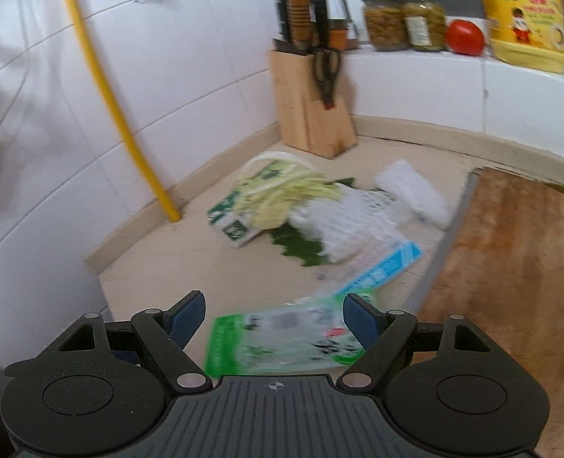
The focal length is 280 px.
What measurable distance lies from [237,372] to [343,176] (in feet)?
1.094

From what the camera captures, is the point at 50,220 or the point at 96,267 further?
the point at 96,267

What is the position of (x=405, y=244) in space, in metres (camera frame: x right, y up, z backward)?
(0.125, -0.015, -0.264)

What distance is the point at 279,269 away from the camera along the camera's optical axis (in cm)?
32.7

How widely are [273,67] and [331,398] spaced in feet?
1.750

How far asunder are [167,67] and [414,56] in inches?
17.19

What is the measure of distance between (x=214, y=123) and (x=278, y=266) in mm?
352

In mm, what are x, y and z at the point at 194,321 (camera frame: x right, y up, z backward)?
(-38, -40, -113)

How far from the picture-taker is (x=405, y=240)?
10.56 inches

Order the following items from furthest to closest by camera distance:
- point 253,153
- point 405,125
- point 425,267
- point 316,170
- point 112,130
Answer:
point 253,153 → point 405,125 → point 112,130 → point 316,170 → point 425,267

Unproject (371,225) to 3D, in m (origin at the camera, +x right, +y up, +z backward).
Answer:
(0.095, 0.004, -0.288)

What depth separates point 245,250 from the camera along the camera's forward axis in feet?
1.214

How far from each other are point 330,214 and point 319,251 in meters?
0.049

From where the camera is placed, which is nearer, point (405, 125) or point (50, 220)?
point (50, 220)

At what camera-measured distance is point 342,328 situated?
9.05 inches

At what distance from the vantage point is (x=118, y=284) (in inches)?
15.37

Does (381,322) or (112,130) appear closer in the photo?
(381,322)

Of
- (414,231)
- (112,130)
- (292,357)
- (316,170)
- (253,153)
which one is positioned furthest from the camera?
(253,153)

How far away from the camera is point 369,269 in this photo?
260 mm

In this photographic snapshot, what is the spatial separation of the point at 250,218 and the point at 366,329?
0.261 m

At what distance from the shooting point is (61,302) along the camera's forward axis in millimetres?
397

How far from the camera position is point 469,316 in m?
0.187

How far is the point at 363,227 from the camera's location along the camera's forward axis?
290mm
